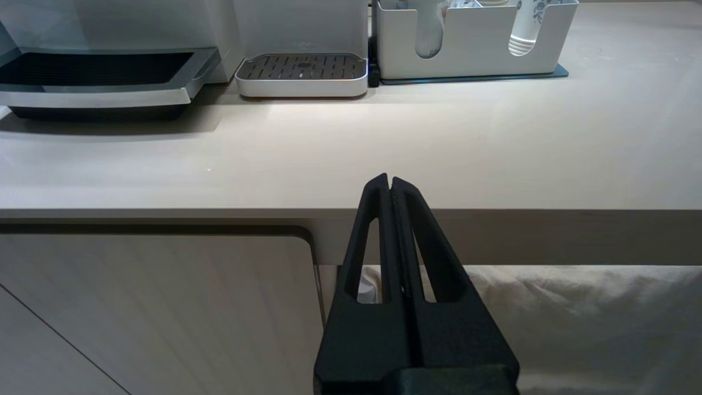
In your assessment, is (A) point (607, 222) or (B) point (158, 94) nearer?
(A) point (607, 222)

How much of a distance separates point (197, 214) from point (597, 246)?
0.425 metres

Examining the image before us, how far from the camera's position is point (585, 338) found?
0.701 metres

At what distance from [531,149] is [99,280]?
54.8 centimetres

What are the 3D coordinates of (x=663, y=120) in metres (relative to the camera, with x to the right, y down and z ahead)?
(0.408, -0.101, 0.490)

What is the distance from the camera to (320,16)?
0.561m

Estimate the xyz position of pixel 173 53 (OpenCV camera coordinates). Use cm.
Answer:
(-24.7, -20.0, 53.3)

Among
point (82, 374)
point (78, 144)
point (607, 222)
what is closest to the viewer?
point (607, 222)

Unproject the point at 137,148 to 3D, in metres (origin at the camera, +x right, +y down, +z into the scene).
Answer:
(-0.261, -0.059, 0.467)

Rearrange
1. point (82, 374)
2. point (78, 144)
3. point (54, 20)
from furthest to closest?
point (82, 374) > point (54, 20) > point (78, 144)

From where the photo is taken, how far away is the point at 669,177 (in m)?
0.404

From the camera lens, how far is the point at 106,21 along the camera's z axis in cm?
52.0

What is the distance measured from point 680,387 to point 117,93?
41.40 inches

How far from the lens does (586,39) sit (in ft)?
2.302

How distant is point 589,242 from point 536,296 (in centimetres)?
32.8

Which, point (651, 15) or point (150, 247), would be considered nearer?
point (150, 247)

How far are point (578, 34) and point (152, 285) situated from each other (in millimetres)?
838

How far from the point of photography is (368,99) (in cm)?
54.5

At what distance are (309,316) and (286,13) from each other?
1.422 ft

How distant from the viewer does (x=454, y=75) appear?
0.581 meters

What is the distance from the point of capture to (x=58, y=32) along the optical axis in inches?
20.86

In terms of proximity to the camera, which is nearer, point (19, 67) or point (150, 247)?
point (150, 247)

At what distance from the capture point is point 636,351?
2.288ft
